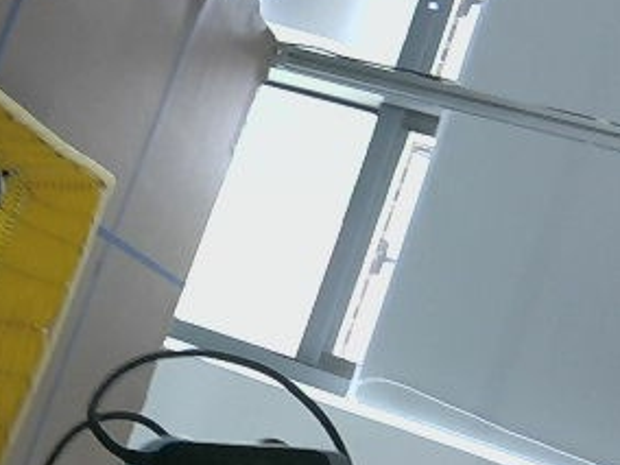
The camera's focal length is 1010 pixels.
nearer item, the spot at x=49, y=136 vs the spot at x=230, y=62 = the spot at x=49, y=136
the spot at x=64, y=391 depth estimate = 1.13 m
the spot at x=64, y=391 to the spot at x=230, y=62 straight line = 0.50 m
